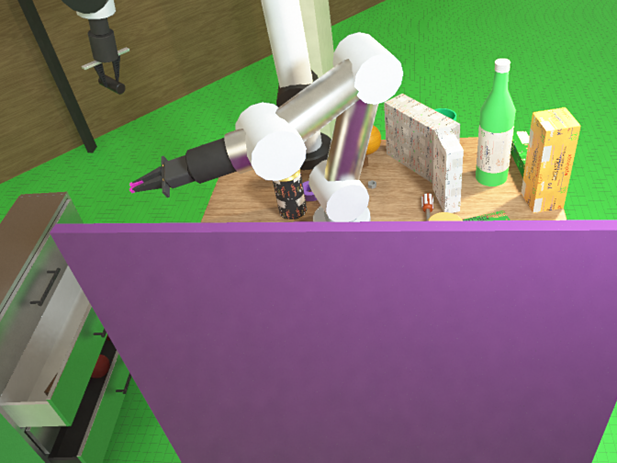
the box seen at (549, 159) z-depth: 1.2 metres
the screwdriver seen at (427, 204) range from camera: 1.3 metres
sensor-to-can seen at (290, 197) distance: 1.3 metres
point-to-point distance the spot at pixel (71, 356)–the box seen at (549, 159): 1.3 metres
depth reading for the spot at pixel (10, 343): 1.6 metres
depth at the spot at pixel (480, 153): 1.3 metres
